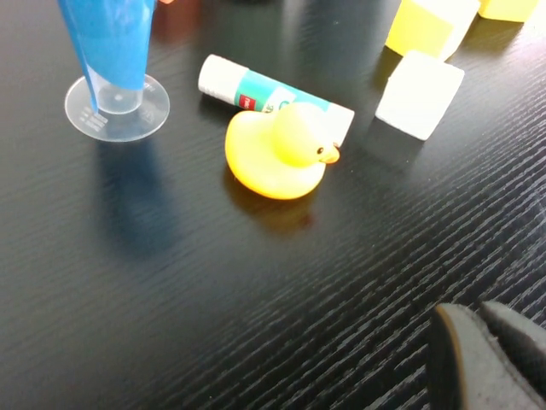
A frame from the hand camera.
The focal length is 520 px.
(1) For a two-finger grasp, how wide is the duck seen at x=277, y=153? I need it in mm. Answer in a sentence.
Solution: I'd say 53 millimetres.
